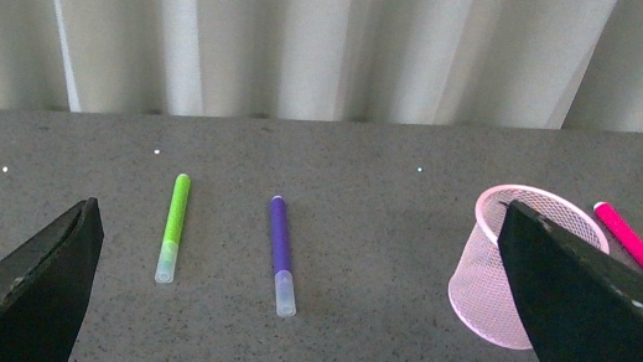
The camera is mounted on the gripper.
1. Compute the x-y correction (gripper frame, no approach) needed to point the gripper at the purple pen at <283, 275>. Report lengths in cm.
Right 1.9 cm and down 26.1 cm
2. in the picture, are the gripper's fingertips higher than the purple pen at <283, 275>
Yes
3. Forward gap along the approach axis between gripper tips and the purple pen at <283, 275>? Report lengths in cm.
About 22.2 cm
